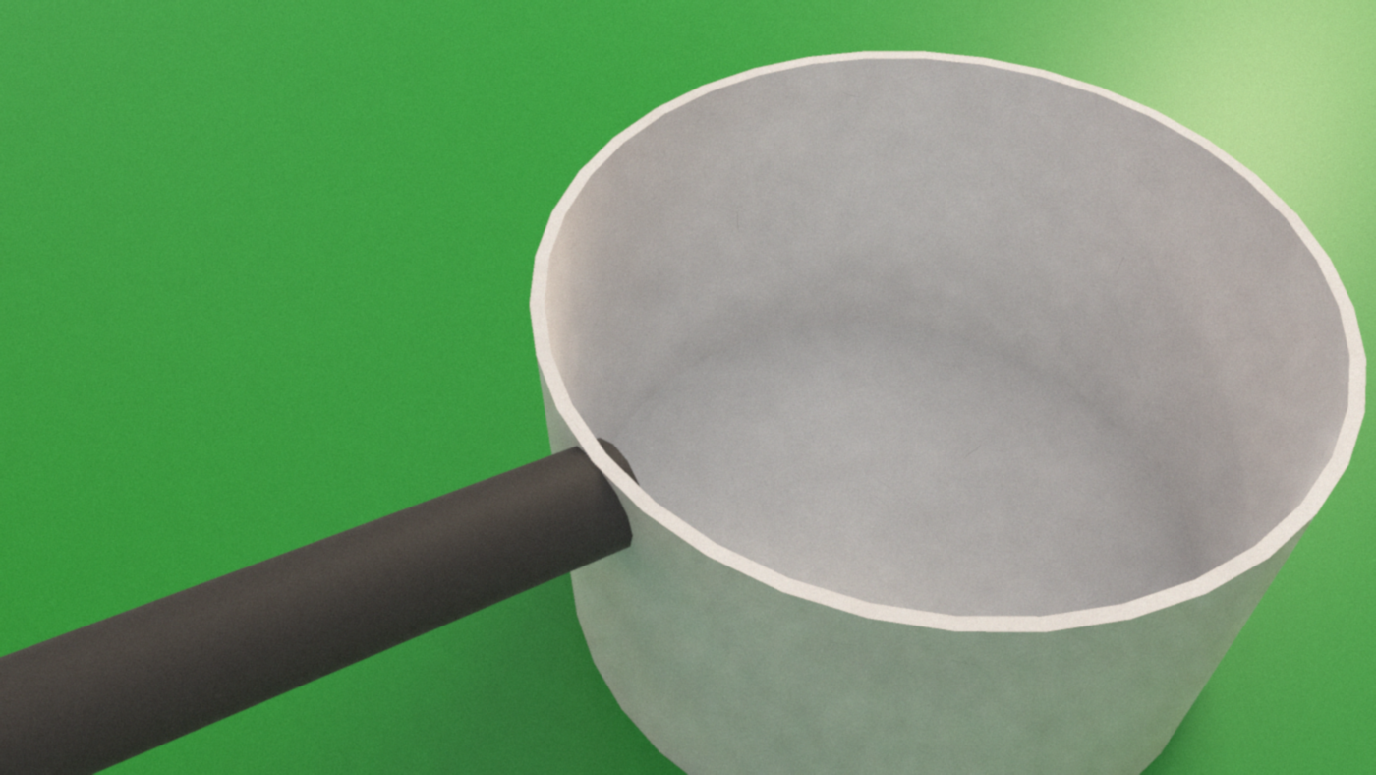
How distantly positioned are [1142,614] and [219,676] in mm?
150

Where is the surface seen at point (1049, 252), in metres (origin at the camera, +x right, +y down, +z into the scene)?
(0.098, -0.037, 0.357)

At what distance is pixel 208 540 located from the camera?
346 mm

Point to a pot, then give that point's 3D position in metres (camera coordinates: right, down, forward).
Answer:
(846, 427), at (0.044, 0.011, 0.368)

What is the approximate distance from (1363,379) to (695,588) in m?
0.137

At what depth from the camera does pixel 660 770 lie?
0.303 meters

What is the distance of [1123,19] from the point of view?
0.515 meters

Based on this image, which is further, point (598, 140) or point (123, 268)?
point (598, 140)

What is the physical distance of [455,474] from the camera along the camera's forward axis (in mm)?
361

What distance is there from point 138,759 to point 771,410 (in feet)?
0.602

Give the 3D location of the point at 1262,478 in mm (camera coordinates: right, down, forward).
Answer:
(131, 21, 300)

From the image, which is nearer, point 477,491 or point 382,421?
point 477,491

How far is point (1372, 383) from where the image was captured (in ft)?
1.264

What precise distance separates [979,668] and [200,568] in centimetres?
20.9

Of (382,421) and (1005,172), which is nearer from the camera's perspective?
(1005,172)

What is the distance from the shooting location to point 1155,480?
1.166 ft

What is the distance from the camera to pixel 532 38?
50.5 cm

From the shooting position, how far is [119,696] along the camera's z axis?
0.639 feet
